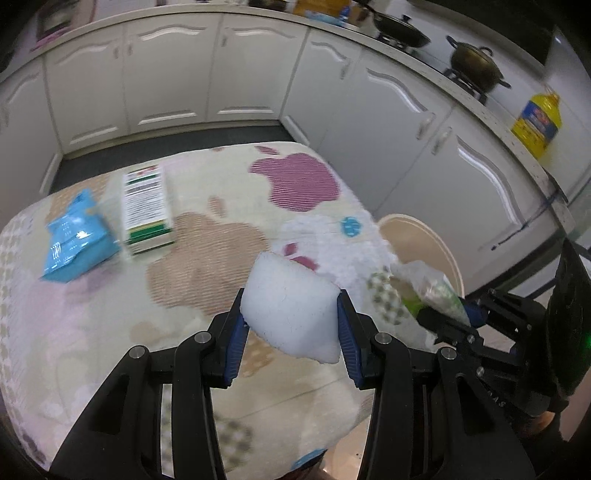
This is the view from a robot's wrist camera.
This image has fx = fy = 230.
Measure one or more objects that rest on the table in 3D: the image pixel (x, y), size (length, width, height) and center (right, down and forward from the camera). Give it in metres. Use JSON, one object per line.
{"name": "white green box", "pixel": [148, 224], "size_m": [0.105, 0.052, 0.029], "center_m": [-0.159, -0.034, 0.206]}

